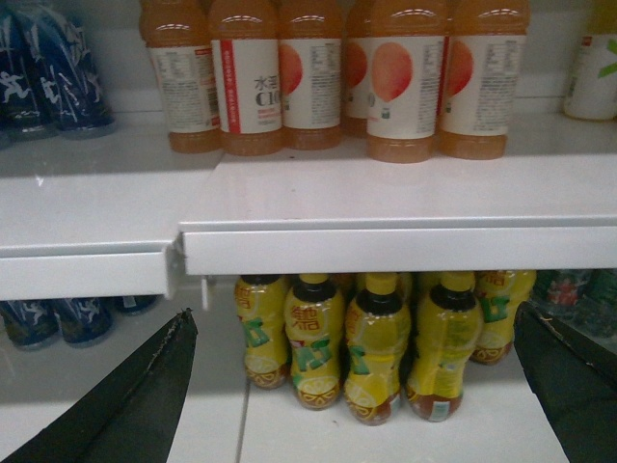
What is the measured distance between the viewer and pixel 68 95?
0.462 meters

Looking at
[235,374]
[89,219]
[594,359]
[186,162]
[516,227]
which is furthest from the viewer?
[235,374]

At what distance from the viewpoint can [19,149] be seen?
0.457 metres

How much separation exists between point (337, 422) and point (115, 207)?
34.5 cm

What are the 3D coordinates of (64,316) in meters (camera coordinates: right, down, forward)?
(-0.364, 0.107, 0.551)

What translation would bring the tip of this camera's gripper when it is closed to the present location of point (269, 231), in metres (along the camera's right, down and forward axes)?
(-0.042, -0.030, 0.167)

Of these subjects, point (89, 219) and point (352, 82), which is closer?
point (89, 219)

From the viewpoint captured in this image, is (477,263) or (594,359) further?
(477,263)

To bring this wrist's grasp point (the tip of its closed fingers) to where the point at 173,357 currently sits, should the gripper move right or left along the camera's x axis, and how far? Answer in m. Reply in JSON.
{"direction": "left", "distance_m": 0.041}

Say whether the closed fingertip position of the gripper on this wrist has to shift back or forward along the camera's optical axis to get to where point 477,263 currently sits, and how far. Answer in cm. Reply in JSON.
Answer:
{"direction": "forward", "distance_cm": 16.9}

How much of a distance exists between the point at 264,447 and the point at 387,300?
8.86 inches

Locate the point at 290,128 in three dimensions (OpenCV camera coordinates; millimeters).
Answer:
(-29, -117, 400)

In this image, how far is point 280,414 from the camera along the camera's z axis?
0.475 meters

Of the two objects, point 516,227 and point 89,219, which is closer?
point 516,227

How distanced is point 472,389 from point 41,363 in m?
0.605

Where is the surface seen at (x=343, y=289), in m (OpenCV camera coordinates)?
(0.028, 0.053, 0.428)

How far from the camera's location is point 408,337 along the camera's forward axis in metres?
0.402

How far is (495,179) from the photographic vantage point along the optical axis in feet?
1.054

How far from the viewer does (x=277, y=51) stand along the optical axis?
365 millimetres

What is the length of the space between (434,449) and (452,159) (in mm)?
320

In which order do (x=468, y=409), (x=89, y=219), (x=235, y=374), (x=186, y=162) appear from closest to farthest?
(x=89, y=219) → (x=186, y=162) → (x=468, y=409) → (x=235, y=374)

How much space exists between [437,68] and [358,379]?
0.322m

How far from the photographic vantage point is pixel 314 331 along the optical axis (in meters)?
0.403

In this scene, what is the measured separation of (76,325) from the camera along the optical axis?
0.555 meters

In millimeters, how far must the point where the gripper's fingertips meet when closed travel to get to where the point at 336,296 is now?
310

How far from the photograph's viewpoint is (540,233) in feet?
0.846

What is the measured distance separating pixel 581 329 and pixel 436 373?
305 millimetres
